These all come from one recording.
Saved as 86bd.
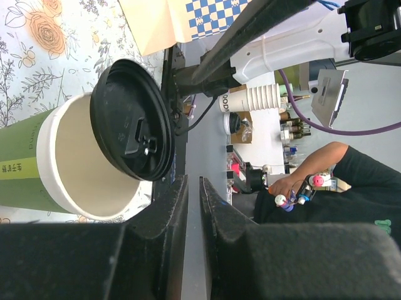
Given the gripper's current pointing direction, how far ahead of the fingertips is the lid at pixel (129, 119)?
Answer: Approximately 6.0 cm.
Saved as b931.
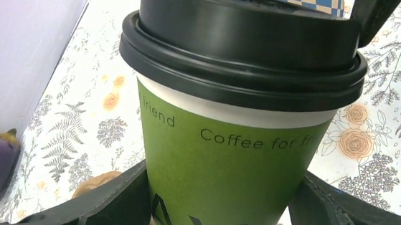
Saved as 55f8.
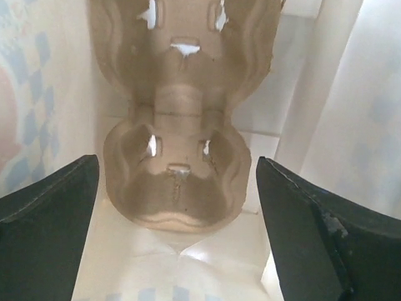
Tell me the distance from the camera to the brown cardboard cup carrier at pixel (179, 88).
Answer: Approximately 21.3 cm.
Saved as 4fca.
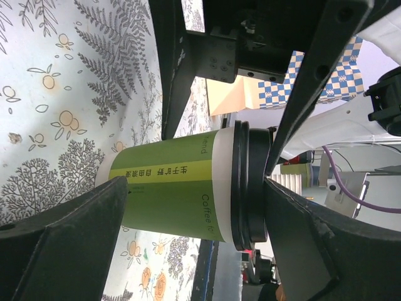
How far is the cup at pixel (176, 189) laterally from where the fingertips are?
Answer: Left 1.0 cm.
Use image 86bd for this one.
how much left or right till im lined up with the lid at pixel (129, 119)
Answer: Left 5.1 cm.
